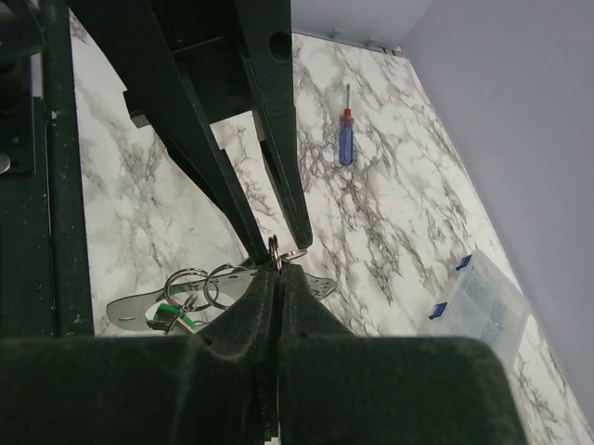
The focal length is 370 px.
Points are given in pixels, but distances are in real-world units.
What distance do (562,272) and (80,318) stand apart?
73.5cm

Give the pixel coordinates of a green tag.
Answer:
(172, 316)

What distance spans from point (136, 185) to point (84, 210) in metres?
0.06

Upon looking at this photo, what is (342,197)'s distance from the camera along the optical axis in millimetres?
577

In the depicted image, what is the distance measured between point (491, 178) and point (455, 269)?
0.25 m

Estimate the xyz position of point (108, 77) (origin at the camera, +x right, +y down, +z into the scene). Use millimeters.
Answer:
(-258, -199, 484)

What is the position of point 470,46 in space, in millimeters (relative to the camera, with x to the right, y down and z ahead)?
(356, -373, 752)

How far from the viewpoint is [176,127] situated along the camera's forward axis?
12.6 centimetres

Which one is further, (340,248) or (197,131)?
(340,248)

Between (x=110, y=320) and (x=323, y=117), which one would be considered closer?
(x=110, y=320)

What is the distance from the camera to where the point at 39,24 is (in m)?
0.34

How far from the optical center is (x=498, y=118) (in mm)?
712

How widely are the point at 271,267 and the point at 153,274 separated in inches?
12.07

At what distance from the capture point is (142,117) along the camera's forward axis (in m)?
0.17

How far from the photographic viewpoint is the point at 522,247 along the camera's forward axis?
0.69m

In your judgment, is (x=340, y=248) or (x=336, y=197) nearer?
(x=340, y=248)

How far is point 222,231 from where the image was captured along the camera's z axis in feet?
1.51

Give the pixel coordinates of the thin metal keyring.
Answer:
[276,248]

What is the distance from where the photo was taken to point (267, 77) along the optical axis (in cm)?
12.8
